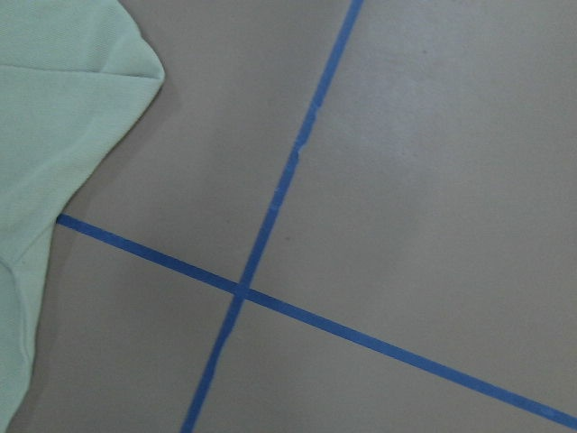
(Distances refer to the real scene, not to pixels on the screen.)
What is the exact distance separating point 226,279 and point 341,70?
215 millimetres

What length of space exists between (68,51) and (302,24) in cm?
21.7

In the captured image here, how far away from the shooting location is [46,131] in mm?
371

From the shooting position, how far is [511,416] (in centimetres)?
35.2

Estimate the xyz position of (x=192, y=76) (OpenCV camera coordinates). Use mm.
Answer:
(-89, -127, 381)

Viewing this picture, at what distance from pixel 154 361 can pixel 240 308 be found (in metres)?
0.084

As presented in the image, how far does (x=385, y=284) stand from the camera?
363 millimetres

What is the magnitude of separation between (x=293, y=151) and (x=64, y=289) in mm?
232

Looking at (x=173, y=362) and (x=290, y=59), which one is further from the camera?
(x=290, y=59)

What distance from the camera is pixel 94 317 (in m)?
0.357

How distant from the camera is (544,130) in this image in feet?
1.245

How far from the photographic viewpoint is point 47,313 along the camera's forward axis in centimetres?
35.6

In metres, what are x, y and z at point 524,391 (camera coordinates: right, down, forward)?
(0.200, 0.150, 0.355)

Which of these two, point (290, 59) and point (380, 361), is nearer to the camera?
point (380, 361)

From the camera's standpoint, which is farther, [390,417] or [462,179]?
[462,179]

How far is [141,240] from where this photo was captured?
36.4 cm

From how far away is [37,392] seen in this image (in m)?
0.349

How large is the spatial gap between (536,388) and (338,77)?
0.323 metres

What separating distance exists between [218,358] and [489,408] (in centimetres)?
23.3

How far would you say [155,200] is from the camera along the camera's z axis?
0.368 meters

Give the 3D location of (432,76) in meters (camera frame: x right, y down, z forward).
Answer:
(0.131, -0.128, 0.384)
